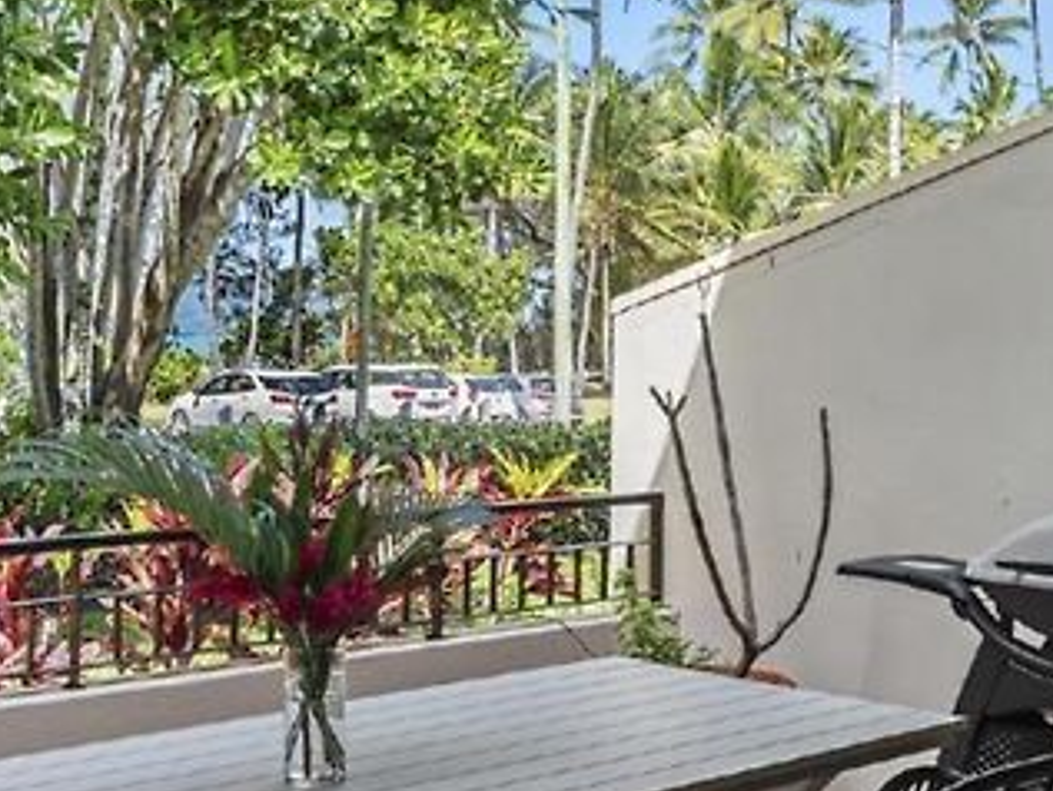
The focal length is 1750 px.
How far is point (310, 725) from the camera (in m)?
2.779
